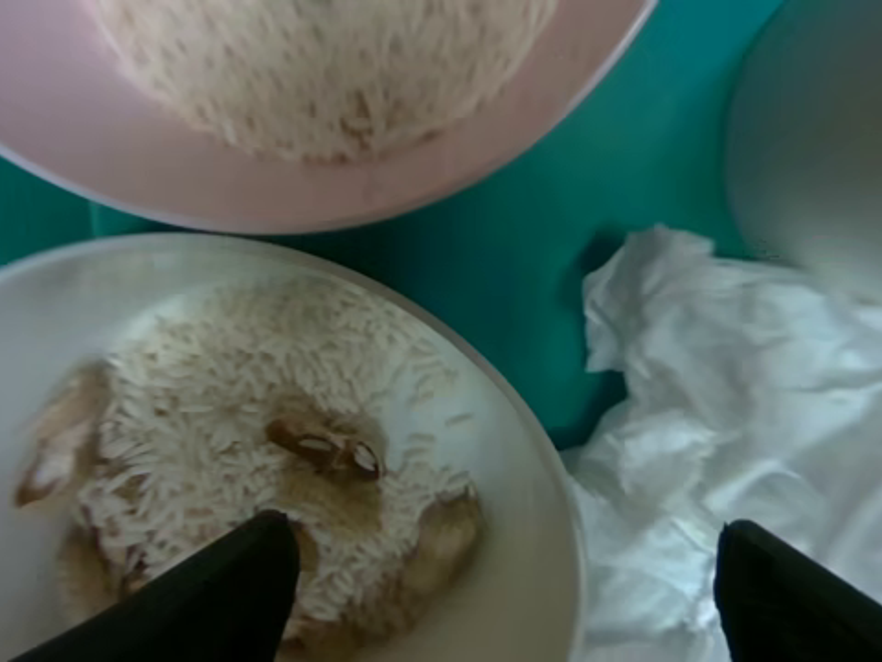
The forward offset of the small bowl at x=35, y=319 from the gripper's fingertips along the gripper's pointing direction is 2.5 cm.
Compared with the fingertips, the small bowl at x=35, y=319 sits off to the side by 8.4 cm left.
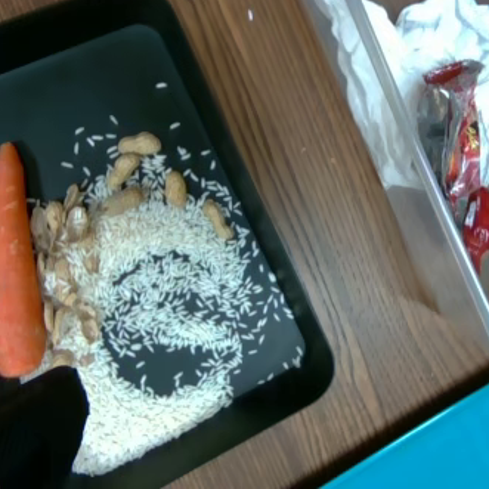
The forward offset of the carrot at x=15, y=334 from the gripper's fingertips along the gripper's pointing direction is 14.3 cm.
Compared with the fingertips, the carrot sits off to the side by 16.9 cm left.
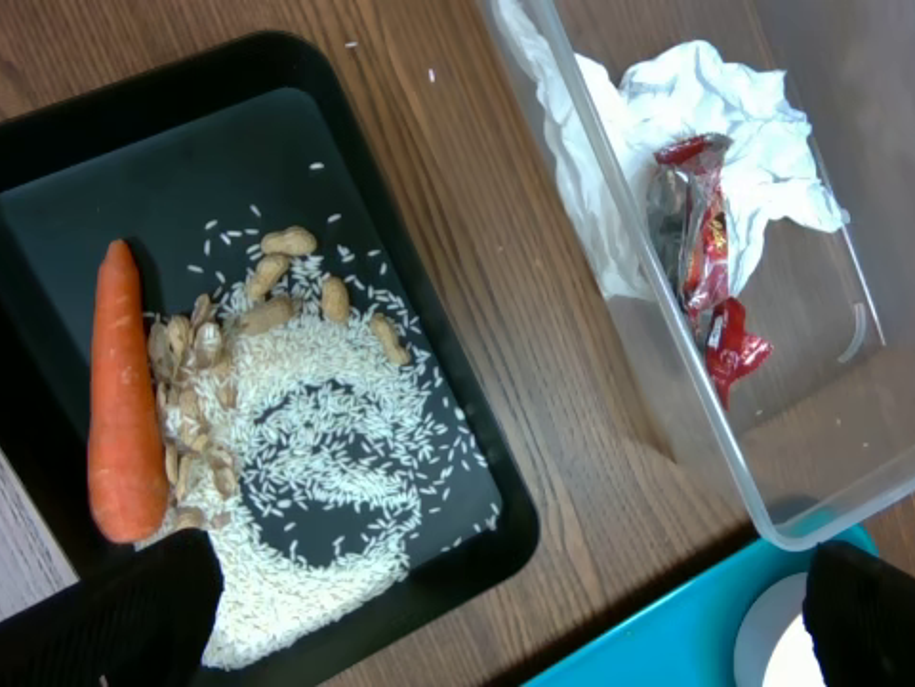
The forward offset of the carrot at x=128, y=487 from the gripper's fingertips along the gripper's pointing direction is 14.3 cm.
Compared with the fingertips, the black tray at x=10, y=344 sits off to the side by 22.7 cm left.
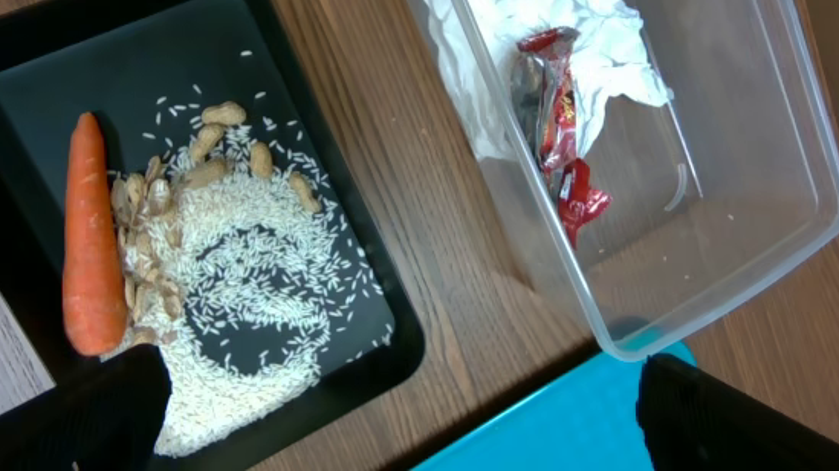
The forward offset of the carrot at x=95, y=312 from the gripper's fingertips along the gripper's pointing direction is 14.2 cm.
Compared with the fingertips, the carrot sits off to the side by 16.9 cm left.
